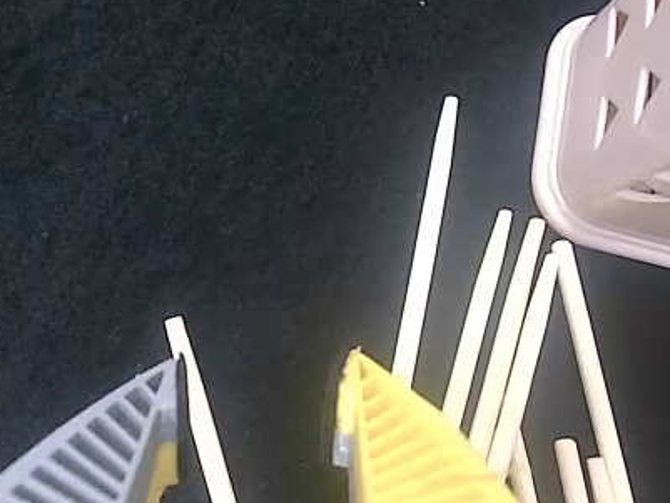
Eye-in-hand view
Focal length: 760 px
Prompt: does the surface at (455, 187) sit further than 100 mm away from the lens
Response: yes

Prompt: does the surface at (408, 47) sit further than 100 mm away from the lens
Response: yes

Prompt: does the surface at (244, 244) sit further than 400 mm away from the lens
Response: no

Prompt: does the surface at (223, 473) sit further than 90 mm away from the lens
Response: yes

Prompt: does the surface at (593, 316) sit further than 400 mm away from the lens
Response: no

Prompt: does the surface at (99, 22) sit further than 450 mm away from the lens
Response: no

